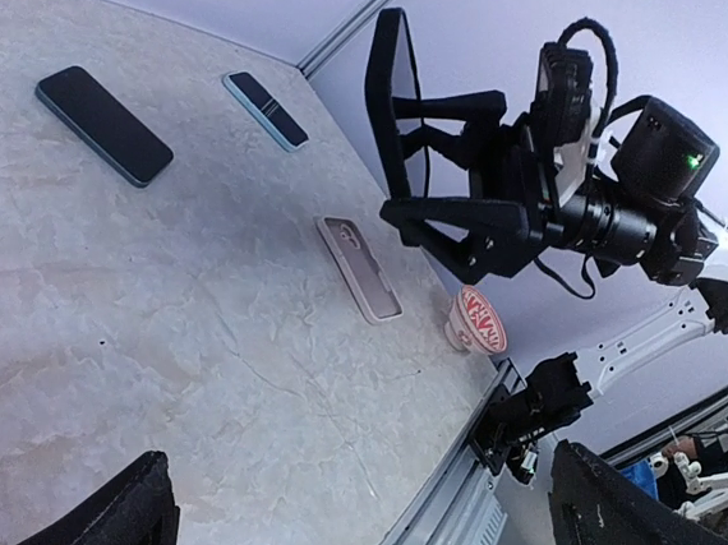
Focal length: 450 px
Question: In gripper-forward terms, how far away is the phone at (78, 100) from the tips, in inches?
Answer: It's 12.2 inches.

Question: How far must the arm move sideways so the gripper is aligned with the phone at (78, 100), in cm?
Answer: Estimate: 25.5 centimetres left.

